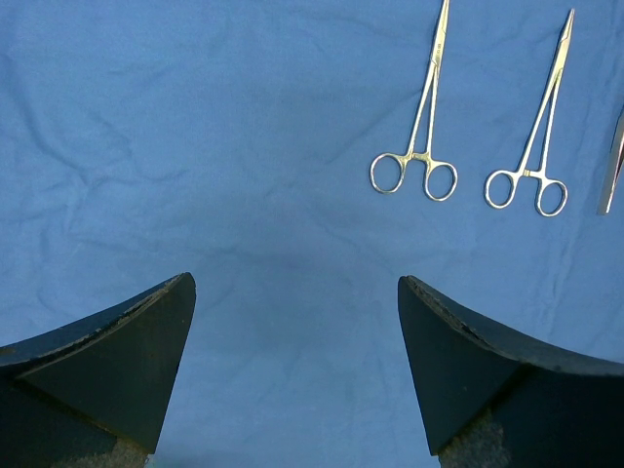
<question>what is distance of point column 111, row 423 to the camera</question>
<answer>0.088 m</answer>
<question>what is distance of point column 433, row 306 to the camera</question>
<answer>0.109 m</answer>
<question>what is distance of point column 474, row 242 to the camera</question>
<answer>0.315 m</answer>
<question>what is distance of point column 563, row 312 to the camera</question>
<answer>0.339 m</answer>
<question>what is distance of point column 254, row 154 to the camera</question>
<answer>0.277 m</answer>
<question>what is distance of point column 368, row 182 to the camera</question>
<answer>0.294 m</answer>
